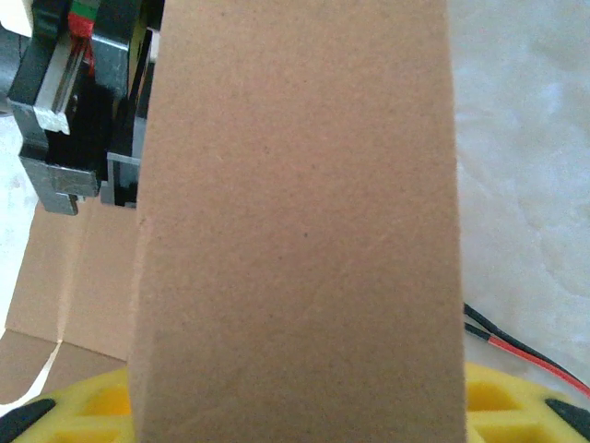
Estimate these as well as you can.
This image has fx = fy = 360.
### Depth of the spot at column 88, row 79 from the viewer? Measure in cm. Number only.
9.4

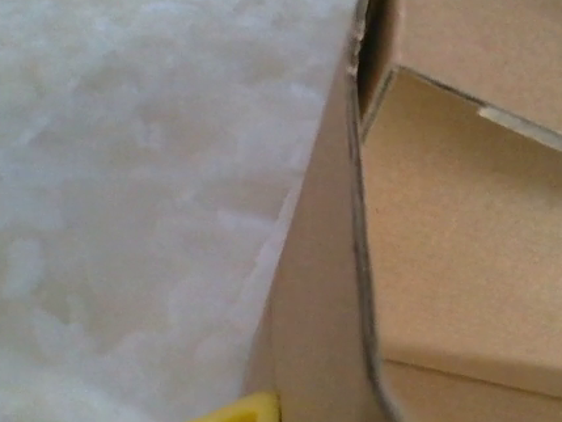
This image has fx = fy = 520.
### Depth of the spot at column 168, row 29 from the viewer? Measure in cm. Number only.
28.1

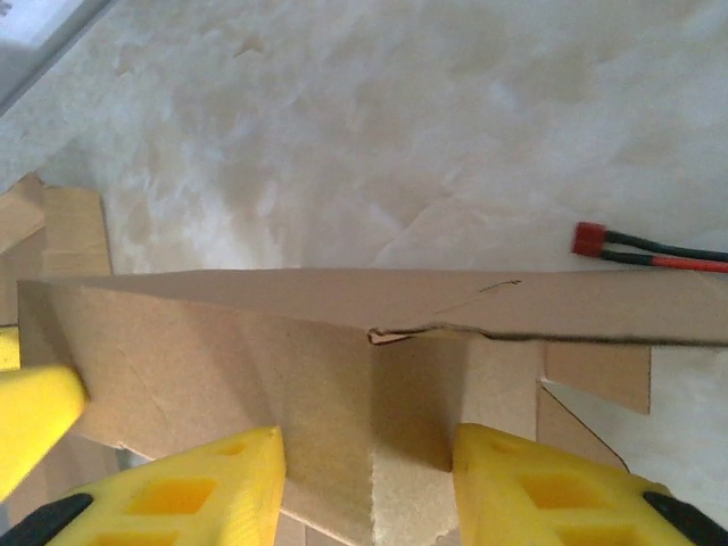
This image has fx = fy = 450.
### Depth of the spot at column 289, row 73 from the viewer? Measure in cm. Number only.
28.3

